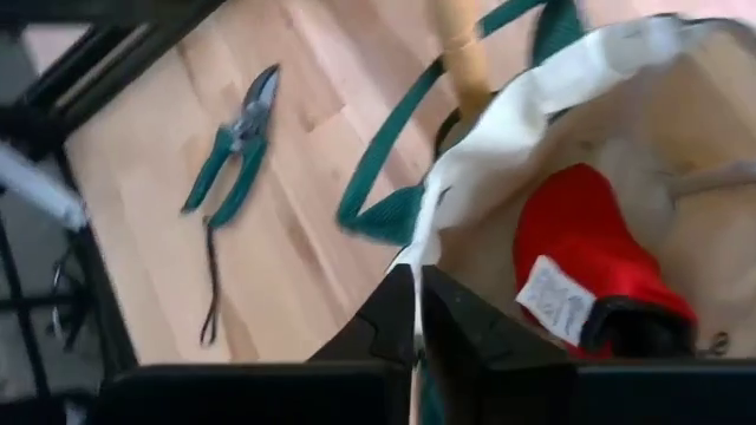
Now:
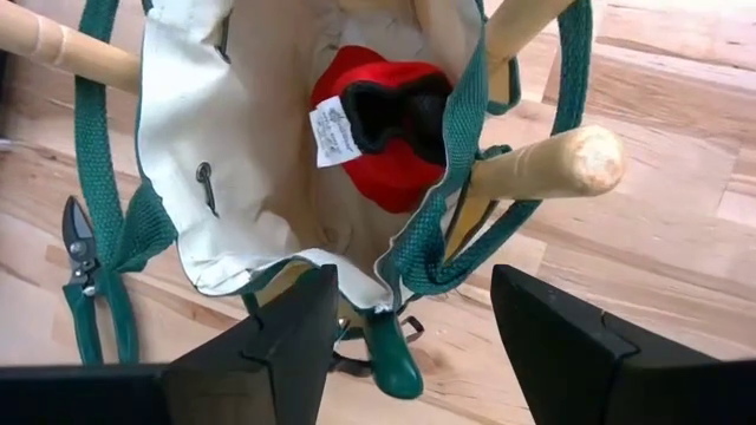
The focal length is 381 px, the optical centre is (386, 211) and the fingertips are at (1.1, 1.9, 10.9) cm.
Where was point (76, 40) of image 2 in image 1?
[474, 49]
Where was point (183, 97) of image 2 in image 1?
[496, 144]
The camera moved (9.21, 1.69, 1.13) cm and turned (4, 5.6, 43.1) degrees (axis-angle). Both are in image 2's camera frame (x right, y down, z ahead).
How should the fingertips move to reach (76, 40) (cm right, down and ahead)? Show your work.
Match in image 1: (474, 49)
Lens distortion: small
Without the rotation = (474, 49) rotated by (-4, -5.6, -43.1) degrees = (317, 75)
Disparity in x = 317 - 76 = 241 px
Pixels from centre = 317 - 386 = -69 px
Depth = (focal length * move right - pixels from centre * move ahead) / disparity = (381 * 9.21 - (-69) * 1.13) / 241 = (3509.01 - (-77.97)) / 241 = 3586.98 / 241 = 14.9 cm
Right of the camera ≈ -12.3 cm
Down from the camera ≈ -6.8 cm
Offset = (right, down, depth) - fingertips = (-12.3, -6.8, 14.9) - (1.1, 1.9, 10.9) = (-13.4, -8.7, 4.0) cm
Between the fingers? no
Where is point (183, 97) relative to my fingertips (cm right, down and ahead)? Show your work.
Match in image 1: (496, 144)
Lens distortion: small
Without the rotation = (496, 144) rotated by (-4, -5.6, -43.1) degrees = (395, 128)
Disparity in x = 395 - 183 = 212 px
Pixels from centre = 395 - 386 = 9 px
Depth = (focal length * move right - pixels from centre * move ahead) / disparity = (381 * 9.21 - 9 * 1.13) / 212 = (3509.01 - 10.17) / 212 = 3498.84 / 212 = 16.5 cm
Right of the camera = (x - centre x) * depth / focal length = (183 - 386) * 16.5 / 381 = -8.8 cm
Down from the camera = (y - centre y) * depth / focal length = (97 - 211) * 16.5 / 381 = -4.9 cm
Offset = (right, down, depth) - fingertips = (-8.8, -4.9, 16.5) - (1.1, 1.9, 10.9) = (-9.9, -6.8, 5.6) cm
Between the fingers? no
